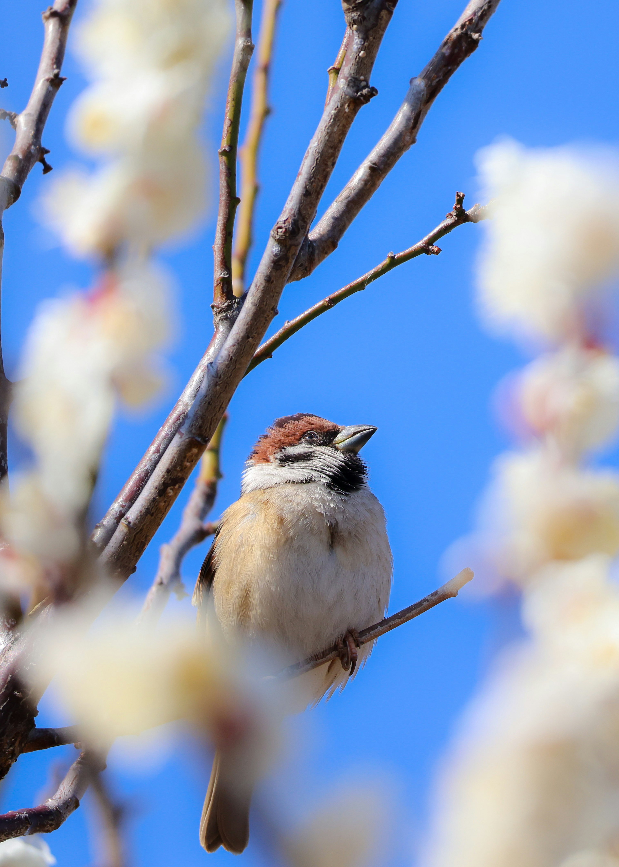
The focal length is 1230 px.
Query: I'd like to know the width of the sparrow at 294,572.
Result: 54mm
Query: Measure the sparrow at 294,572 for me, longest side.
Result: 128mm
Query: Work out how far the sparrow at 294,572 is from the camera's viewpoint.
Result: 351mm
